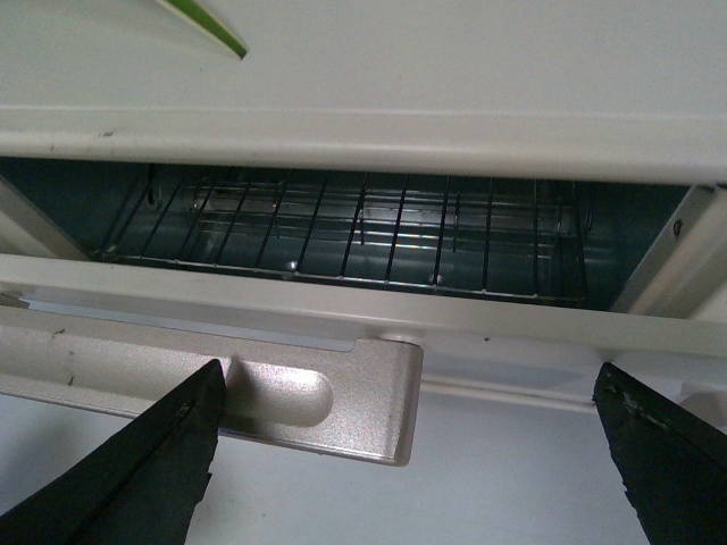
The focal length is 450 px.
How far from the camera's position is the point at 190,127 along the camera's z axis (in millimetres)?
104

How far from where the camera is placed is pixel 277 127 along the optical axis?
0.329 feet

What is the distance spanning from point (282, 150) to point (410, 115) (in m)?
0.029

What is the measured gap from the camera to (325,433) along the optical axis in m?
0.096

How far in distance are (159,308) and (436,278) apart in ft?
0.507

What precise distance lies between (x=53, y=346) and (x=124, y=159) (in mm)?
53

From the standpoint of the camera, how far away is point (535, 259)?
24.5cm

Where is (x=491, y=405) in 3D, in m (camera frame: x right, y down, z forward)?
(0.072, 0.072, 0.254)

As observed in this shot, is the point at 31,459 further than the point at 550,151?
Yes

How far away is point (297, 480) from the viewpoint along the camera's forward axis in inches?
9.64

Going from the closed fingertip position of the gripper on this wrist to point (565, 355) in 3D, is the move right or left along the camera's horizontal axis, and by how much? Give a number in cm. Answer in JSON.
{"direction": "right", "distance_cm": 3.9}

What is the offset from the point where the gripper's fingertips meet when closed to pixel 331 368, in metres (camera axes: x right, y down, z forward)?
(-0.015, -0.002, 0.002)

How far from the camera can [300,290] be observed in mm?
109

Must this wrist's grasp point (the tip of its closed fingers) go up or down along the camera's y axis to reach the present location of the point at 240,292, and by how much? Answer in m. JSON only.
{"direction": "up", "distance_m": 0.019}

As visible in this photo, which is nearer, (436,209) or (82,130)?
(82,130)

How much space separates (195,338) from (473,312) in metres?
0.067

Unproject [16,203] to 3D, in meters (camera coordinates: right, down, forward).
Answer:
(-0.155, -0.033, 0.200)

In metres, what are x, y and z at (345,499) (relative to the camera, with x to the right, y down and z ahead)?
(-0.009, 0.117, 0.238)

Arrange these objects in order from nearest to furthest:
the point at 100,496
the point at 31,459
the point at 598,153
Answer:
1. the point at 100,496
2. the point at 598,153
3. the point at 31,459

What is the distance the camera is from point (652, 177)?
8.9cm

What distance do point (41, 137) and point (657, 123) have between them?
138 mm

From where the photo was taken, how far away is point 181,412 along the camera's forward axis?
0.268 feet

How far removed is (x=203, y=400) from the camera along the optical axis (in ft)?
0.286

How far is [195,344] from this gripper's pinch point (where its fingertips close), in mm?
50

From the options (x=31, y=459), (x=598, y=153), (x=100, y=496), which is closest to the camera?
(x=100, y=496)

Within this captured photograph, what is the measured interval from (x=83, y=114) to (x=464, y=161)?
9.4cm

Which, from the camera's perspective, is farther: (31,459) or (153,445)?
(31,459)
